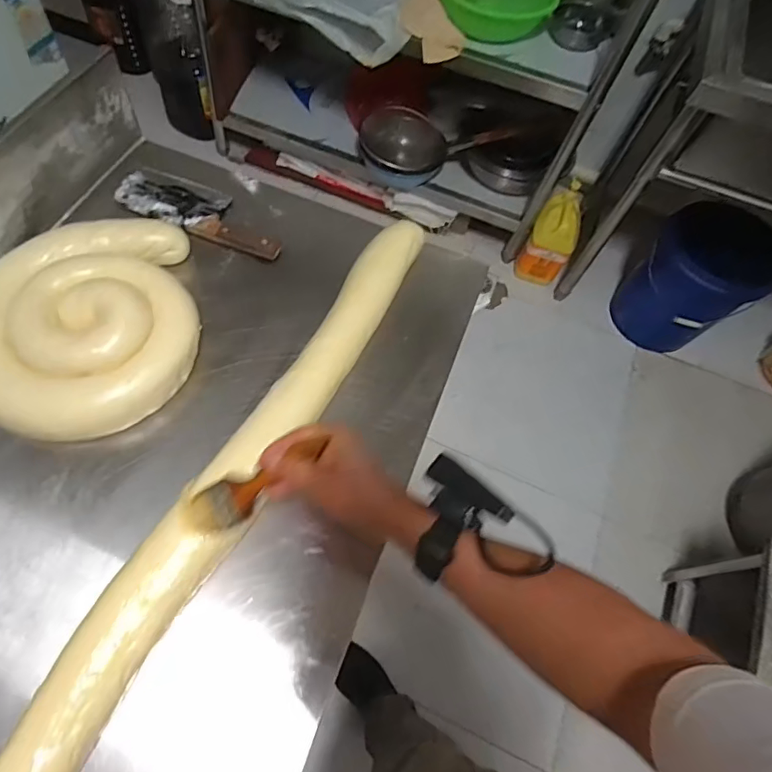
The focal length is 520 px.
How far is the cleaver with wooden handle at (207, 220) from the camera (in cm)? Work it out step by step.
Edges: (118, 187), (281, 248)
True size: about 26.0 cm
Size in the image = sqrt((281 - 118)^2 + (248 - 187)^2) = 174 px
Distance from the camera = focal length * true size / size in the image = 520 * 26.0 / 174 = 77.7 cm
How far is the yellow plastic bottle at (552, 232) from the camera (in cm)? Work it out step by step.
Edges: (580, 182), (530, 282)
True size: about 35.5 cm
Size in the image = sqrt((580 - 530)^2 + (282 - 182)^2) = 112 px
Distance from the camera = focal length * true size / size in the image = 520 * 35.5 / 112 = 164.8 cm
